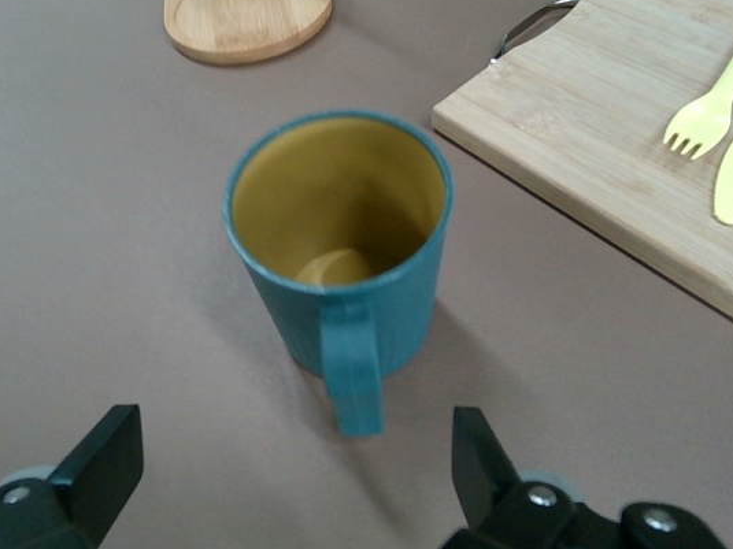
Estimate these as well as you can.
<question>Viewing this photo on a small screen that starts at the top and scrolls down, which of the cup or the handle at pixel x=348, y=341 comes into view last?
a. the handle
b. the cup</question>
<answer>a.</answer>
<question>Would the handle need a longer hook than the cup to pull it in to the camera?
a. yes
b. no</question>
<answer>b.</answer>
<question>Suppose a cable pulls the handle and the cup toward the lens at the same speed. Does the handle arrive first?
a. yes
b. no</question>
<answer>a.</answer>
